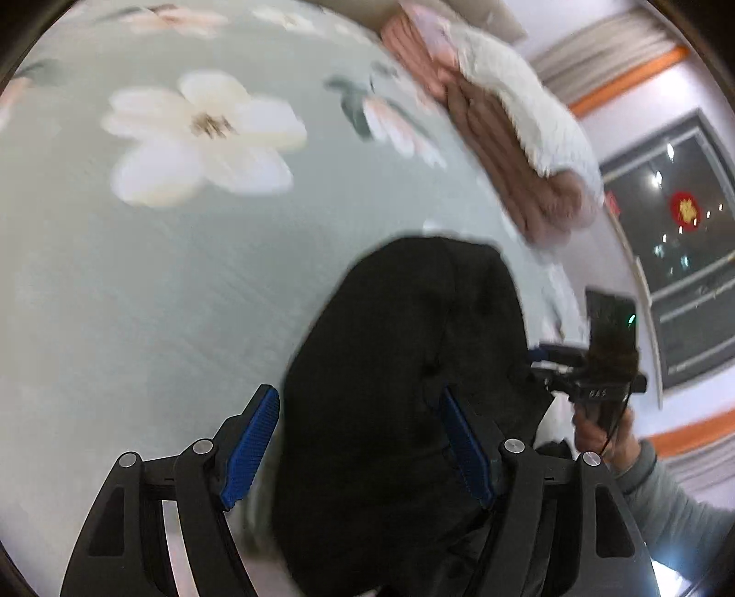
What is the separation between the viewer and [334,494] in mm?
113

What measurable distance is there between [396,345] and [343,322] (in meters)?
0.03

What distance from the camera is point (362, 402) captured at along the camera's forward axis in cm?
12.8

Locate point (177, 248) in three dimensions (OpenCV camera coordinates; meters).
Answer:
(-0.105, -0.037, 0.135)

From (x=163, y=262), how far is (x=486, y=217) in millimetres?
485

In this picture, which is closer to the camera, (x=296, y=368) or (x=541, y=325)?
(x=296, y=368)

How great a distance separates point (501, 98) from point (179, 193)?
775mm

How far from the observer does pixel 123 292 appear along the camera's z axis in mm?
108

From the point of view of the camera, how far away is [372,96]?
38.0 centimetres

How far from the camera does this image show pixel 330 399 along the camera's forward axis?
0.434ft

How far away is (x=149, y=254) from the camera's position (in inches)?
4.83

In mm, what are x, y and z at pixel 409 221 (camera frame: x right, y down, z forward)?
(49, -96, 284)

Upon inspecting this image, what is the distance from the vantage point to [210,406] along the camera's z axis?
12.1 centimetres

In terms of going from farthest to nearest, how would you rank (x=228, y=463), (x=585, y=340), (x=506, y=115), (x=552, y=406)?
(x=585, y=340) → (x=506, y=115) → (x=552, y=406) → (x=228, y=463)

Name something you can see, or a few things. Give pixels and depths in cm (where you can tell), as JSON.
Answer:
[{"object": "bed", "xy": [138, 284], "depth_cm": 11.5}, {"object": "black garment", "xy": [404, 390]}]

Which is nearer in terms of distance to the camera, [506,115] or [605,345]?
[605,345]

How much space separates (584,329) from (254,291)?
1.14m

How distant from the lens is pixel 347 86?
343 millimetres
